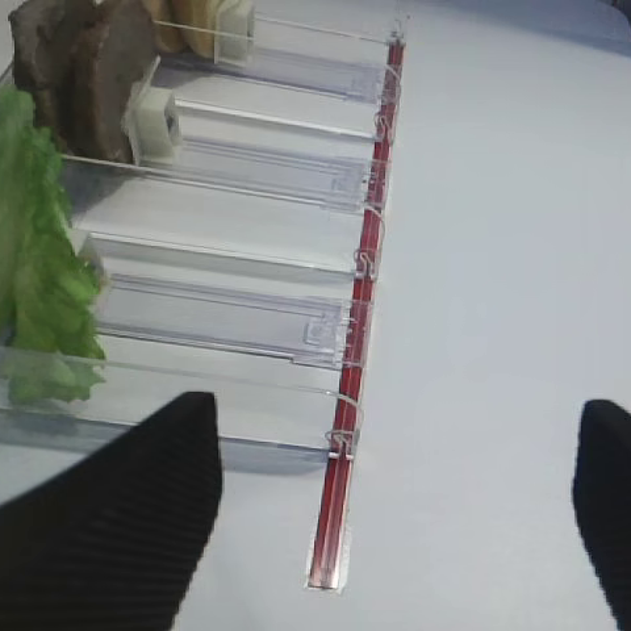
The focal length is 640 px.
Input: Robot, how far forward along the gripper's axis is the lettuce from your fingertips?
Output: approx. 13.1 centimeters
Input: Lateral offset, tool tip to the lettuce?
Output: left by 14.2 centimeters
